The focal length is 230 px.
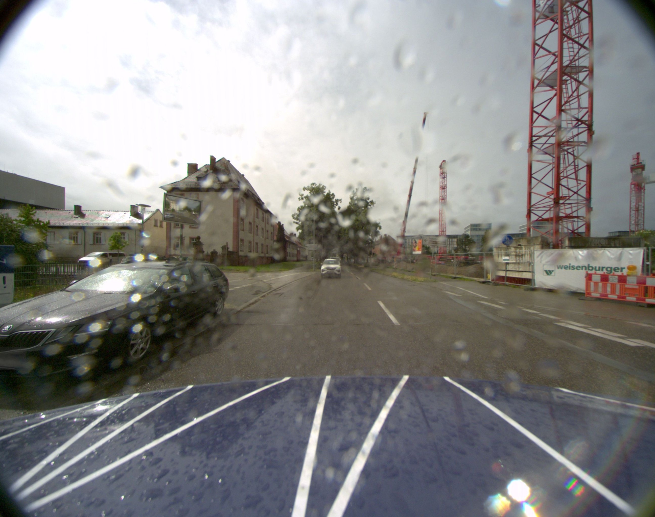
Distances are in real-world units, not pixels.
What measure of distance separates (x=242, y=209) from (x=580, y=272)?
37021 millimetres

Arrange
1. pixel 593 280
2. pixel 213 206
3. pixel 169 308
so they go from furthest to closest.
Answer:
1. pixel 213 206
2. pixel 593 280
3. pixel 169 308

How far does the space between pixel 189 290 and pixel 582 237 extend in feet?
66.1

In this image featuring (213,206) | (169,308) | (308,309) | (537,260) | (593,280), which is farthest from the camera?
(213,206)

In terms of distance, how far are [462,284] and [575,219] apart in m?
7.85

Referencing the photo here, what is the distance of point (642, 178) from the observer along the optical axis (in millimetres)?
70899

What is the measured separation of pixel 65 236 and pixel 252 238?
27.1m

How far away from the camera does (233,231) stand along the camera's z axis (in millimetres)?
34442

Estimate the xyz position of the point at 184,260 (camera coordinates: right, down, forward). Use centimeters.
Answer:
(-1598, -5, 2541)

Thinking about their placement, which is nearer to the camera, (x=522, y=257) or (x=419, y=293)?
(x=419, y=293)

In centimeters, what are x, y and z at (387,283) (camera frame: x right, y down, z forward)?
(391, 149, 1529)

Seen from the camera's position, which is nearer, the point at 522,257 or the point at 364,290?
the point at 364,290

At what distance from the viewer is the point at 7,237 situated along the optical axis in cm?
723

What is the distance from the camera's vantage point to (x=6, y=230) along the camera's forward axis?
7.31m

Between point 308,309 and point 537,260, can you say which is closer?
point 308,309

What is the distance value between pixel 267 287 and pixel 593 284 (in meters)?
14.0

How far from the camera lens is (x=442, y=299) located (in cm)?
930

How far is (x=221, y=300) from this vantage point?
632cm

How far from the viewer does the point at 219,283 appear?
638 cm

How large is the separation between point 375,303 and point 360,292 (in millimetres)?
2392

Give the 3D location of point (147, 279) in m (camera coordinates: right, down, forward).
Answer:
(-3.38, 0.34, 4.29)

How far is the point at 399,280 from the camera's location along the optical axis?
17757 millimetres

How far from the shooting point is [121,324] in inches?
128
